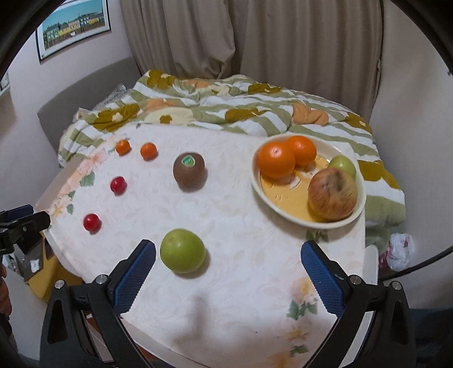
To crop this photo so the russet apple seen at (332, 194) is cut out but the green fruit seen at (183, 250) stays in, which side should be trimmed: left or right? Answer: Right.
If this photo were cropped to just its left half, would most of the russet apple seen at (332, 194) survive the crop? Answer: No.
